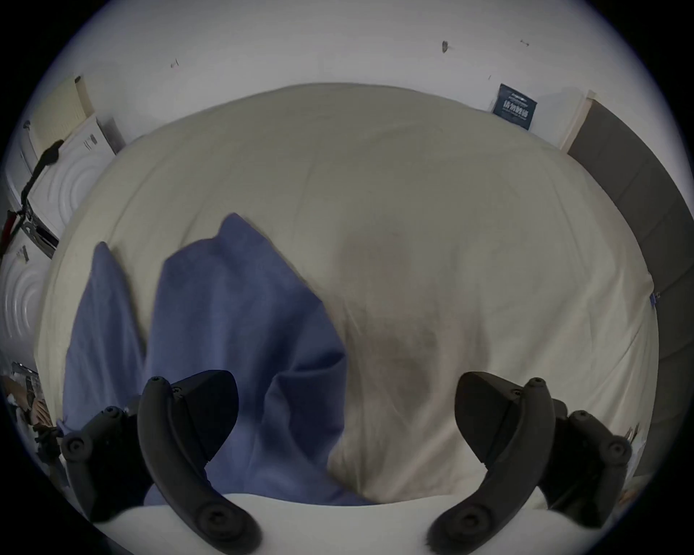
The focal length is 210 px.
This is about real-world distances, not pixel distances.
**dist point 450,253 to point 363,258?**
Approximately 6.6 cm

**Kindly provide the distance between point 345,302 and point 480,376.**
Approximately 8.5 cm

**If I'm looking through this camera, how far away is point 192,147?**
Approximately 24.9 cm

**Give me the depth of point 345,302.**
Approximately 12.5 cm

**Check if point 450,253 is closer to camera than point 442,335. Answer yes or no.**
No

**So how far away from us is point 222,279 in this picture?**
Approximately 13.6 cm

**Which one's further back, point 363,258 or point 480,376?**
Point 363,258

